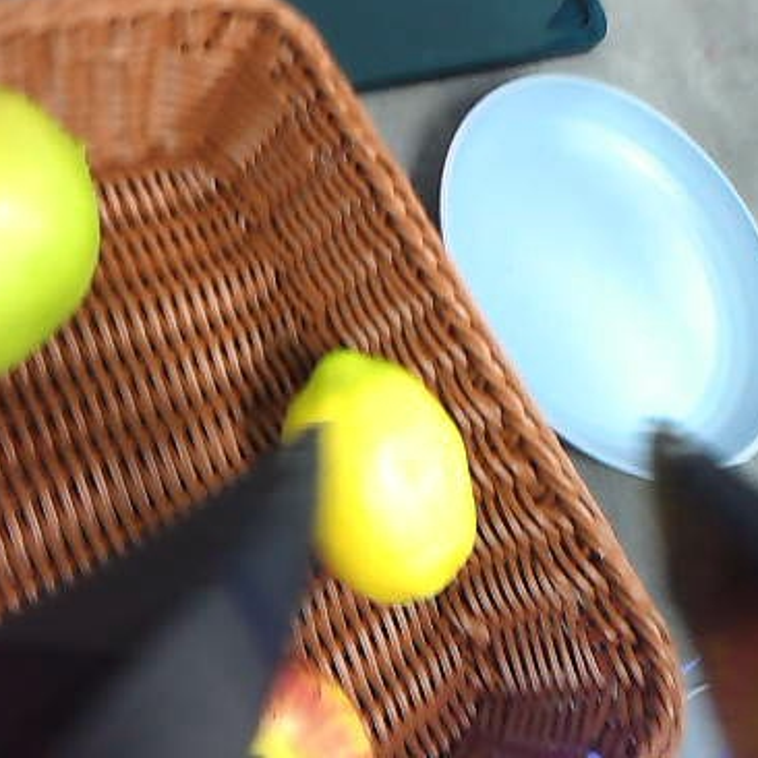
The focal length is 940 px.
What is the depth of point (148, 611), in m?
0.08
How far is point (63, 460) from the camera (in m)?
0.28
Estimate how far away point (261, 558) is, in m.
0.10
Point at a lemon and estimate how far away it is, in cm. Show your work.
Position in the image: (392, 479)
Opposite edges: (342, 348), (426, 597)
Size in the image = sqrt((426 - 342)^2 + (597 - 348)^2) = 263 px
Actual size: about 7.9 cm
Depth = focal length * actual size / size in the image = 940 * 7.9 / 263 = 28.2 cm
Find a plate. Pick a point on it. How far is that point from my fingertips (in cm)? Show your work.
Where the fingertips would meet: at (487, 452), depth: about 13.3 cm
Plate: at (618, 272), depth: about 46.3 cm
Forward = object depth - fingertip depth = 46.3 - 13.3 = 33.0 cm
Right of the fingertips: about 6.4 cm
Down from the fingertips: about -2.2 cm
Distance = sqrt(forward^2 + right^2 + down^2) = sqrt(33.0^2 + 6.4^2 + (-2.2)^2) = 33.7 cm
